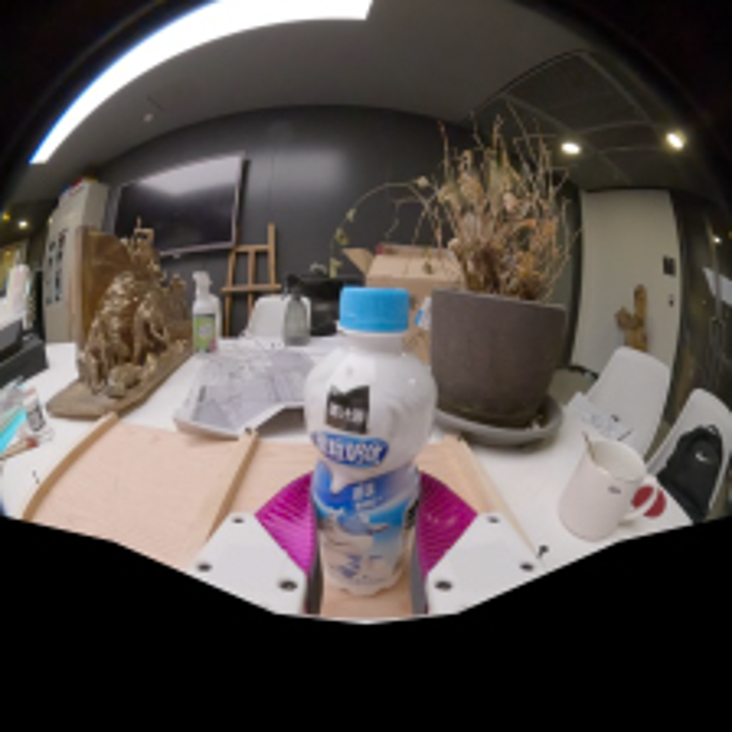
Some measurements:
(1) If I'm looking through this camera, how far away is the large planter at pixel (498, 354)?
Solution: 0.34 meters
(2) How far would I have to move to get from the spot at (220, 276) to the large planter at pixel (498, 354) in a straight line?
Solution: 2.44 meters
(3) How far are the spot at (390, 217) and the spot at (589, 354) from each other?
Solution: 3.19 meters
(4) between the spot at (593, 276) and the spot at (390, 217) which is further from camera
Solution: the spot at (593, 276)
